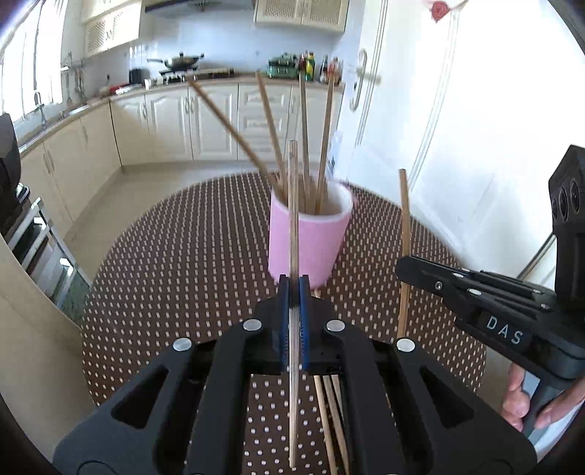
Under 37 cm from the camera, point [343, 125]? No
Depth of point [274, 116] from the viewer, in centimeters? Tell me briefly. The depth at point [274, 116] is 155 cm.
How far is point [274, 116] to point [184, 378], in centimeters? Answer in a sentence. The vector from point [274, 116] to point [184, 378] has a length of 174 cm.
